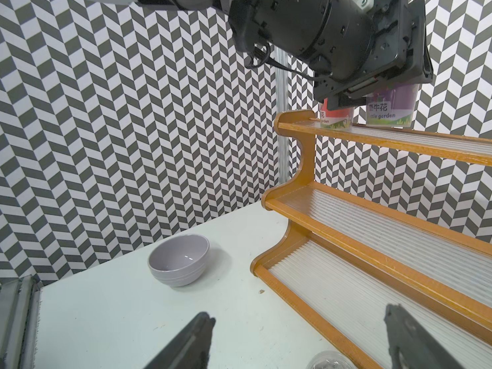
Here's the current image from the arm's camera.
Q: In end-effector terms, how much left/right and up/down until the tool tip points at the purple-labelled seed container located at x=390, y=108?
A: Right 11.5 centimeters, then up 5.1 centimeters.
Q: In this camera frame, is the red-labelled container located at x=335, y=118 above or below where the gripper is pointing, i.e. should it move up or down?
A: Up.
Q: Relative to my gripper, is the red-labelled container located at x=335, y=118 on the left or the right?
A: Right.
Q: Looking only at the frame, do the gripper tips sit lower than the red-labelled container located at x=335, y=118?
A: Yes.
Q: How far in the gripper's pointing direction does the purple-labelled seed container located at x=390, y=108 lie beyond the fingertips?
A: Approximately 19.4 centimeters.
